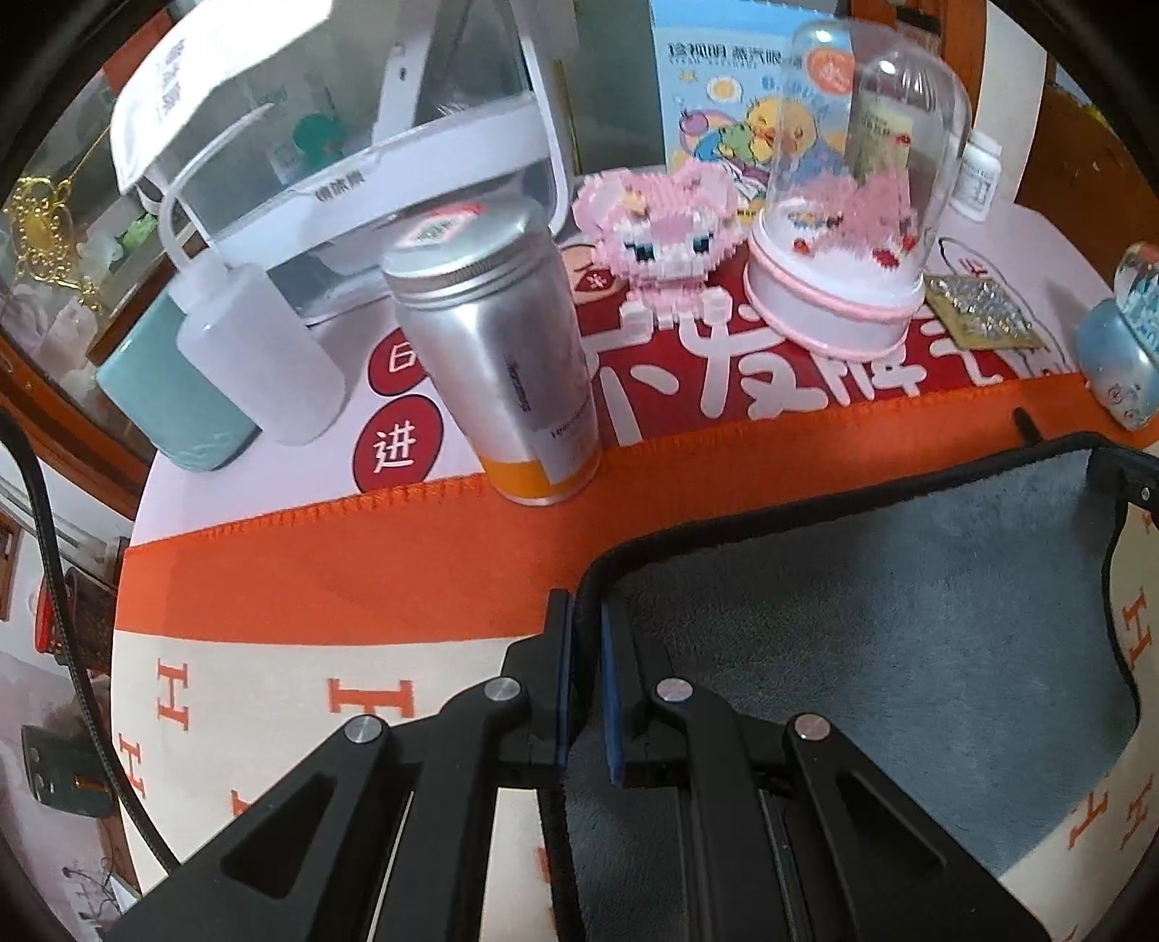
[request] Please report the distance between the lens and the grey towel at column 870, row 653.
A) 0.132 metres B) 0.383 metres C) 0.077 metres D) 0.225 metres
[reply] A
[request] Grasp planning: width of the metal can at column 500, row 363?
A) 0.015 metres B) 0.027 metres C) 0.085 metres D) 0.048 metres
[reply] D
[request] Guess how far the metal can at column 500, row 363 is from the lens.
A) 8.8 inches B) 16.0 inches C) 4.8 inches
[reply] C
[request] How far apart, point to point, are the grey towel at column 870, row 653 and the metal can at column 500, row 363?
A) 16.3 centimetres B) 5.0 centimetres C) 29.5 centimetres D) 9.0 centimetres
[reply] A
